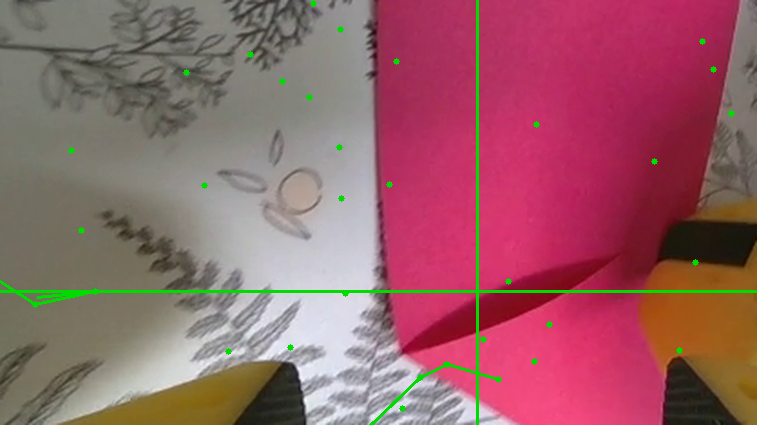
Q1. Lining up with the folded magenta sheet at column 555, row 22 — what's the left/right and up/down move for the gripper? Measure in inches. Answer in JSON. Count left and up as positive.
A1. {"left_in": -0.5, "up_in": 1.3}

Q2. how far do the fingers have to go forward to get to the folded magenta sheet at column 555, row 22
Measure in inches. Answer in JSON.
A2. {"estimate_in": 2.3}

